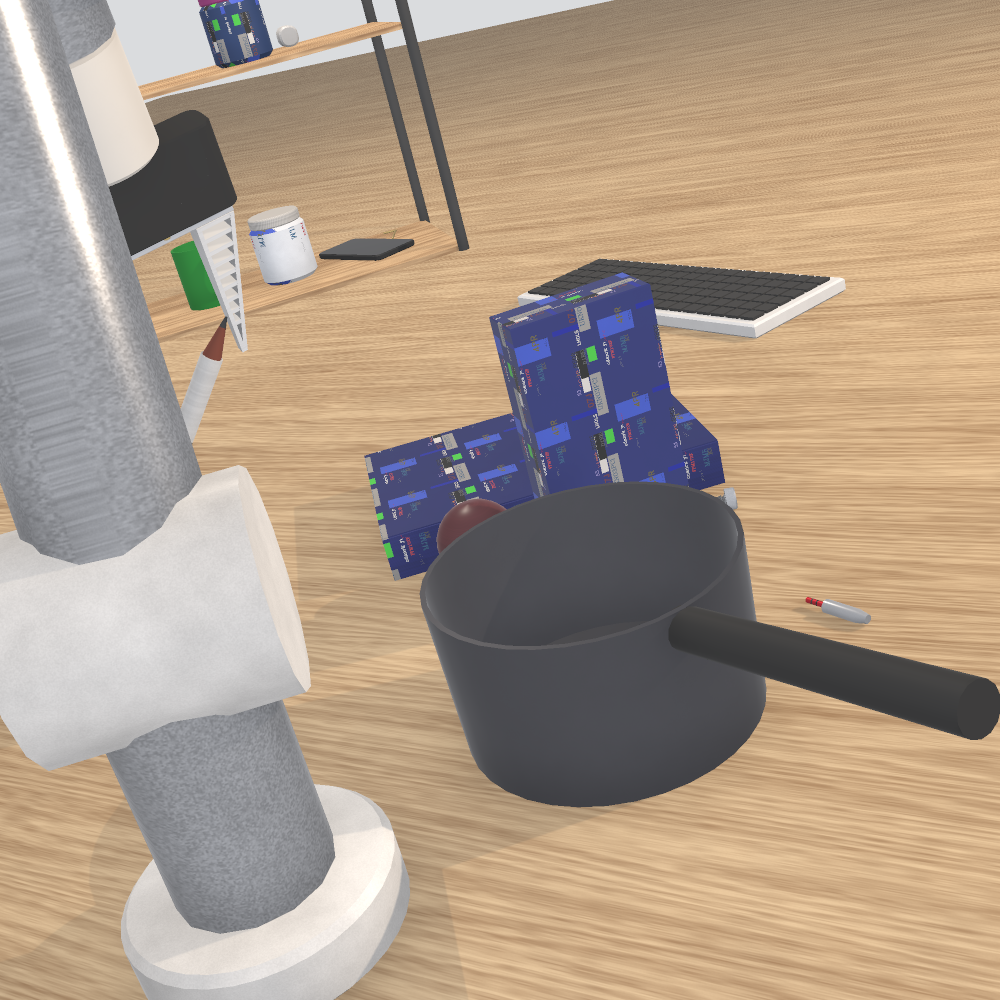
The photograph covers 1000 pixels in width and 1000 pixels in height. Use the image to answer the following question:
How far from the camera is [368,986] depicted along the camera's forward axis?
0.54 meters

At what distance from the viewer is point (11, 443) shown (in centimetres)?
47.2

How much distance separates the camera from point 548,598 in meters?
0.74

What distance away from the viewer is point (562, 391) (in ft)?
2.41

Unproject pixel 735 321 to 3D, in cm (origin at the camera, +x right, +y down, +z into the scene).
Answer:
(22.0, -16.7, 116.2)

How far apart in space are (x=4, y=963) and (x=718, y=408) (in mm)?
663

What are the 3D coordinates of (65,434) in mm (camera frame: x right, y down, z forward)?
(-163, -25, 467)

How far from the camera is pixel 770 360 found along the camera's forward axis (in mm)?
1091

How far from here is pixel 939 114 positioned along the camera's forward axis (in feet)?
5.92

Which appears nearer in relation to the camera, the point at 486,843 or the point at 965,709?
the point at 965,709

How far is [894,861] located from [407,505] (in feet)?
1.54

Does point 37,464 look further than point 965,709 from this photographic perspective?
Yes

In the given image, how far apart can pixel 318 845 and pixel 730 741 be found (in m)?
0.21

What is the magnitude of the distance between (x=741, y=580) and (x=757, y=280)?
70.3 cm

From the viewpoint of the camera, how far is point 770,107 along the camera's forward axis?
2165mm

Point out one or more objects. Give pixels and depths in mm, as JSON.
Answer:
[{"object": "plug", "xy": [841, 610], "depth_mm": 702}, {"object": "keyboard", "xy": [708, 294], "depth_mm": 1245}]

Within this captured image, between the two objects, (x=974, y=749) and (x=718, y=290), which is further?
(x=718, y=290)

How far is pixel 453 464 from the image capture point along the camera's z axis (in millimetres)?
959
